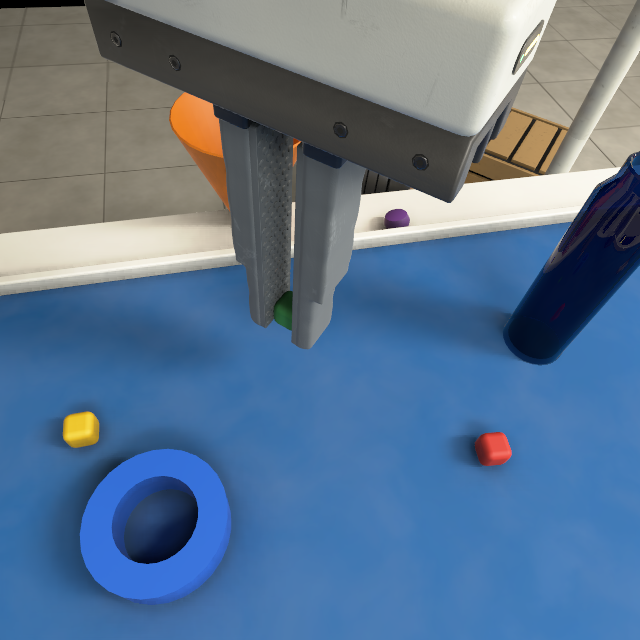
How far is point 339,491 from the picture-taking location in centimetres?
26.6

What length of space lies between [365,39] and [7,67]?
266.6 cm

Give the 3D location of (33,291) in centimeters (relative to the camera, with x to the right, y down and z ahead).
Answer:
(-19.6, -1.9, 33.1)

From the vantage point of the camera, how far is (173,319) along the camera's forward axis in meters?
0.325

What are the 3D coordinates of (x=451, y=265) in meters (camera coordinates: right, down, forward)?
(0.101, -0.042, 0.371)

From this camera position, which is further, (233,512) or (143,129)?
(143,129)

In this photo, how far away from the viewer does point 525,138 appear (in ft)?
4.137

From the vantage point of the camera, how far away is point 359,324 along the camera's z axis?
1.092ft

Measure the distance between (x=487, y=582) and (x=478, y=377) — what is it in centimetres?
12.0

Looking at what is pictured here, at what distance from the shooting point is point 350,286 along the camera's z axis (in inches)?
13.86

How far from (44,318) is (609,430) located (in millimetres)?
367

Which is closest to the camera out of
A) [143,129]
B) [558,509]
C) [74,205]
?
[558,509]

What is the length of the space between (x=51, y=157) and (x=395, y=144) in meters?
2.031

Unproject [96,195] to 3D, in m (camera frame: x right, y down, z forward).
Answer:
(-0.781, -0.435, 1.692)

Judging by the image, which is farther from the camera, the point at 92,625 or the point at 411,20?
the point at 92,625

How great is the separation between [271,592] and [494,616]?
0.109 m

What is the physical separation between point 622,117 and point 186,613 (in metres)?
2.694

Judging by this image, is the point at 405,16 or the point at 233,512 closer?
the point at 405,16

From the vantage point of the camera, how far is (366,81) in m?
0.118

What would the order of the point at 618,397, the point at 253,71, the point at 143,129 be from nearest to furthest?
1. the point at 253,71
2. the point at 618,397
3. the point at 143,129

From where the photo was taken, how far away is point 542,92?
2312 mm

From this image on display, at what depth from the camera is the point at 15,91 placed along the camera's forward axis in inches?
79.88

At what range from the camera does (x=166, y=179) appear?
176.6 centimetres
